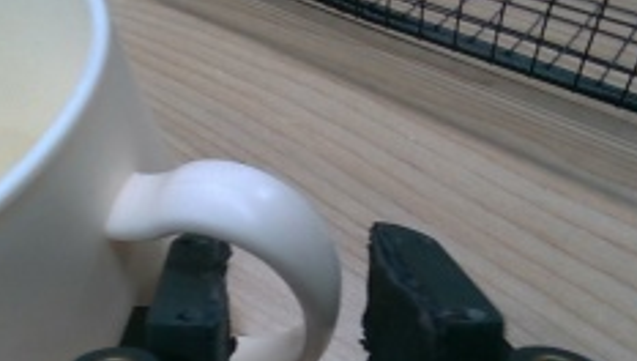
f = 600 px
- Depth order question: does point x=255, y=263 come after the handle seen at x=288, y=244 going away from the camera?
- Yes.
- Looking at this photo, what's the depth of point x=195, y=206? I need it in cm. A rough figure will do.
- 8 cm.
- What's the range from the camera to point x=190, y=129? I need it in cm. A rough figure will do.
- 20 cm.
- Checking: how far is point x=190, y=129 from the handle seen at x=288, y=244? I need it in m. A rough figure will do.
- 0.14 m.
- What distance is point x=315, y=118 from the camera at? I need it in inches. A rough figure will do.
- 8 in.
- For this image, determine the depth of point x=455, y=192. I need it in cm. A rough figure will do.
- 18 cm.
